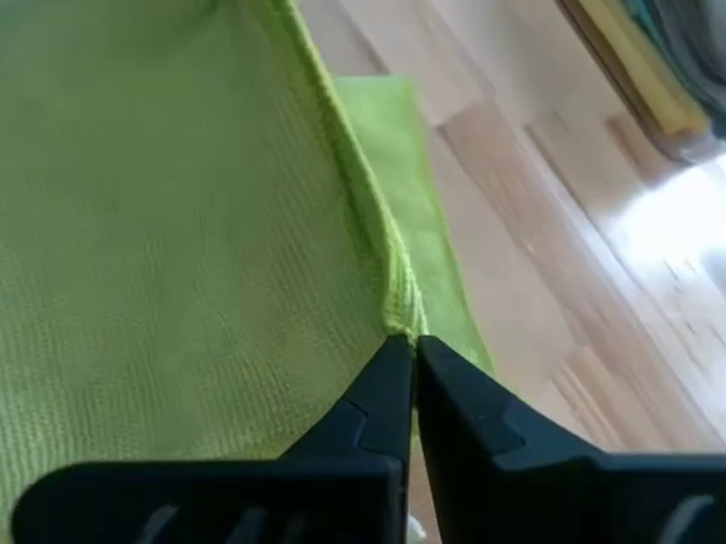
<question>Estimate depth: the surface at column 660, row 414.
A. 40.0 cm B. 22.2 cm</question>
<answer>B</answer>
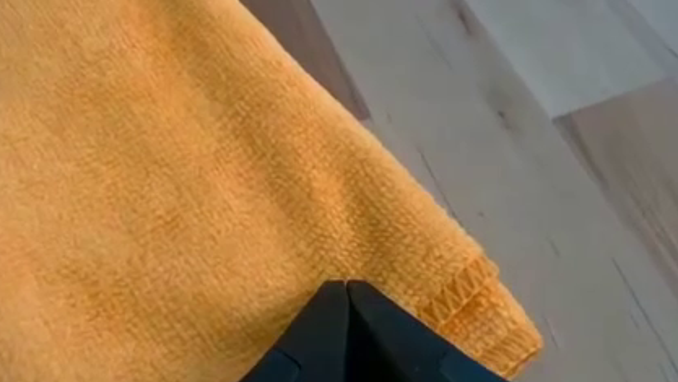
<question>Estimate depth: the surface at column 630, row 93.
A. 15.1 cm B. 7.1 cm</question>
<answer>A</answer>
